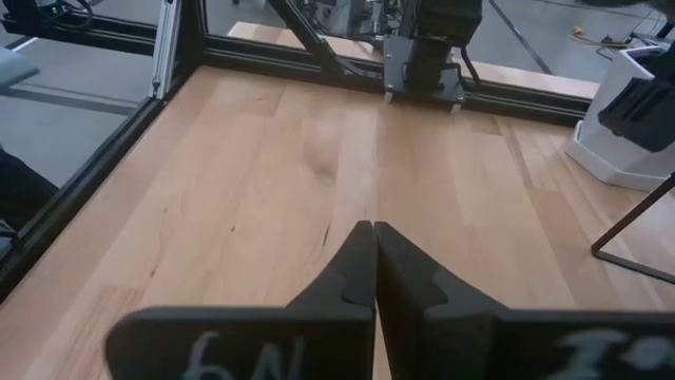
Report the point-to-point distance between the surface at x=591, y=59 and the surface at x=352, y=95. (in m)
3.469 m
The surface at x=148, y=64: less than 0.2 m from camera?
no
is the surface at x=352, y=298 closer than 0.04 m to the camera
no
Is the surface at x=215, y=264 nearer the camera than the surface at x=618, y=357, or is it the reverse?
the surface at x=618, y=357
Which is farther away in this picture, the surface at x=352, y=95 or the surface at x=83, y=307?
the surface at x=352, y=95
Estimate the distance between the camera and the surface at x=591, y=59. (in m)
2.996 m
